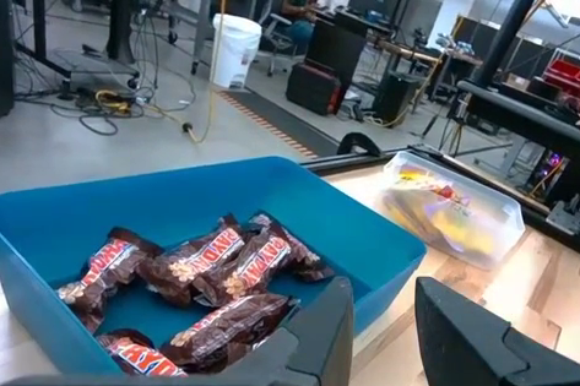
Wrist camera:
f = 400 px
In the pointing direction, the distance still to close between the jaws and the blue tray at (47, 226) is 137 mm.
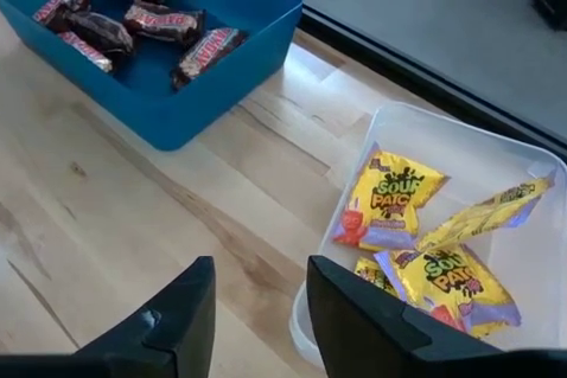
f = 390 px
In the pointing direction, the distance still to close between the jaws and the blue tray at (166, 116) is 198 mm.
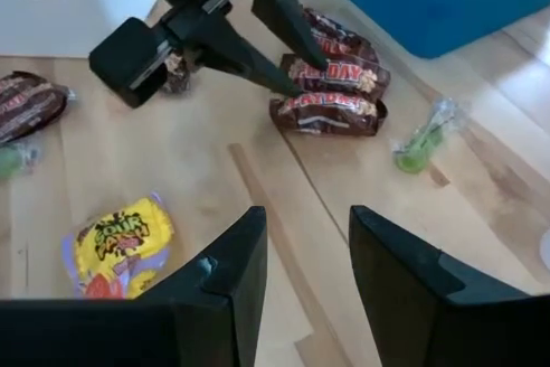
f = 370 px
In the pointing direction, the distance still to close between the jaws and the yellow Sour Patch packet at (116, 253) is 103 mm.
